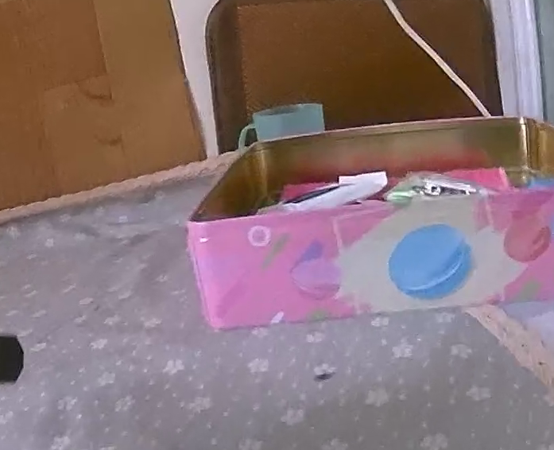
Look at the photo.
Estimate the true distance between pixel column 32, row 274 and pixel column 172, row 208. I need it in millimetres. Leave out the unit. Answer: 193
Does the camera see pixel column 32, row 274 at a greater distance than pixel column 181, row 332? Answer: yes
If I'm looking through this camera, how far away is pixel column 516, row 203 (millimetres)? Leave out the unit. Answer: 327
Tell me the distance between pixel column 298, row 243 and pixel column 181, row 332. I need it in millimetres. Leave out the unit. Answer: 100
How far is pixel column 345, row 193 from where the picture was taken (millimetres)? Leave out the unit. Answer: 526
Would you say pixel column 298, row 243 lies more than 520 mm from where the camera is? Answer: no
Is pixel column 483, row 398 nearer the camera than pixel column 172, row 208 is? Answer: yes
Calculate the distance from pixel column 345, row 193 to pixel column 483, row 398. I need it in millimetres. Leave out the unit. Answer: 287
